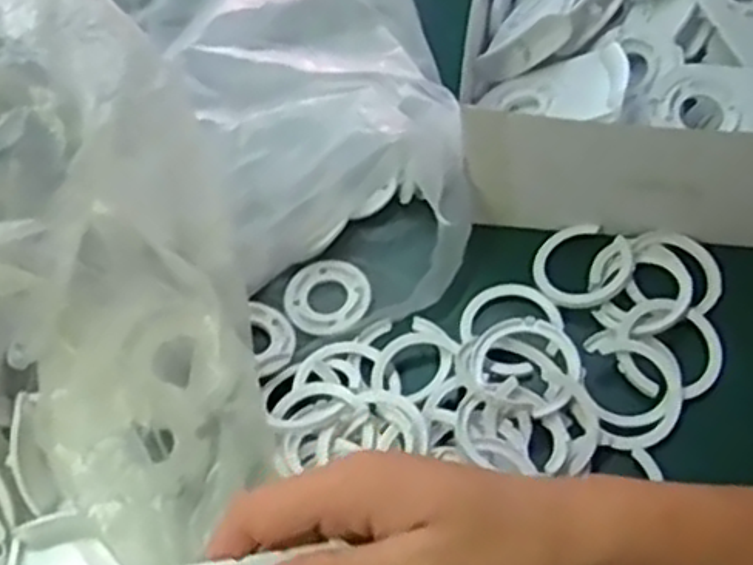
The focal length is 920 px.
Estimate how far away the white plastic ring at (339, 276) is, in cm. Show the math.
Edge pixels: (283, 298), (371, 298)
Real size ~ 4.6 cm
Apparent size = 371 - 283 = 88 px
Distance from the camera = focal length * real size / apparent size = 920 * 4.6 / 88 = 48.1 cm
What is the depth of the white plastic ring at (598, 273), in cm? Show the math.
Edge pixels: (532, 267), (635, 267)
Real size ~ 5.3 cm
Apparent size = 635 - 532 = 103 px
Distance from the camera = focal length * real size / apparent size = 920 * 5.3 / 103 = 47.3 cm
